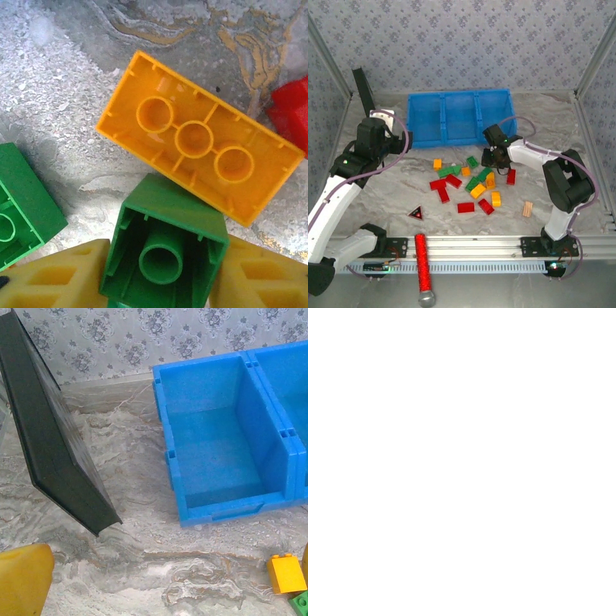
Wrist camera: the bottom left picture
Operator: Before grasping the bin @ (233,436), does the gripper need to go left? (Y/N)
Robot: N
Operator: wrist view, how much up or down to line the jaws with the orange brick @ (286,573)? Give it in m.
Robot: down 0.181 m
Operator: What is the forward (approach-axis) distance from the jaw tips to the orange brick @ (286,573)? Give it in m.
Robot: 0.149 m
